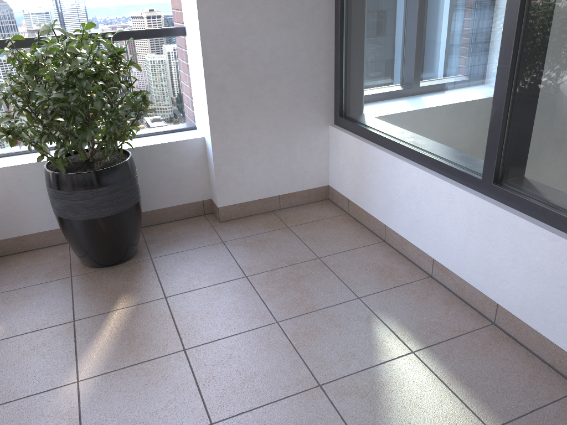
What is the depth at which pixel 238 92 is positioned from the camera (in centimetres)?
273

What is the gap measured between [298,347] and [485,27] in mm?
1414

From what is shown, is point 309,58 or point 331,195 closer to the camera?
point 309,58

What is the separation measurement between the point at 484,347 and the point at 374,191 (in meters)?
1.06

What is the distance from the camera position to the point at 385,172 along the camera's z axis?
255 cm

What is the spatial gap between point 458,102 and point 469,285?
0.78 meters

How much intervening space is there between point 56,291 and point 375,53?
198 centimetres

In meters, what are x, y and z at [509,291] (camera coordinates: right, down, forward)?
(0.88, 0.31, 1.91)

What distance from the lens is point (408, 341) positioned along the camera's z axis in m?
1.95

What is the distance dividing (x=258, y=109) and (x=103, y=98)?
38.7 inches

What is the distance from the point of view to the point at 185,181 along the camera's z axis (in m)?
2.96

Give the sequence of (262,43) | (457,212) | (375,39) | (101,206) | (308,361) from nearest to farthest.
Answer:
(308,361)
(457,212)
(101,206)
(375,39)
(262,43)

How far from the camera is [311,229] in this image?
2853 mm

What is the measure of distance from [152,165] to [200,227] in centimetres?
46

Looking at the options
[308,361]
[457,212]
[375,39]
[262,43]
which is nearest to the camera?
[308,361]

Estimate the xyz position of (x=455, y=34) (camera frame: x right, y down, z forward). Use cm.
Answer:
(70, -72, 199)

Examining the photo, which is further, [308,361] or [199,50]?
[199,50]

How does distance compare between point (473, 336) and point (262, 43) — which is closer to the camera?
point (473, 336)

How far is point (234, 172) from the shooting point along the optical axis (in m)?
2.90

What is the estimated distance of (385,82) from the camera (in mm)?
2504

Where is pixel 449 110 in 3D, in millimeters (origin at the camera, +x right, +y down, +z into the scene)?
(714, -438, 2106)

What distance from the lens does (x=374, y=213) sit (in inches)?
108

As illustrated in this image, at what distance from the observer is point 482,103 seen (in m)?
1.93
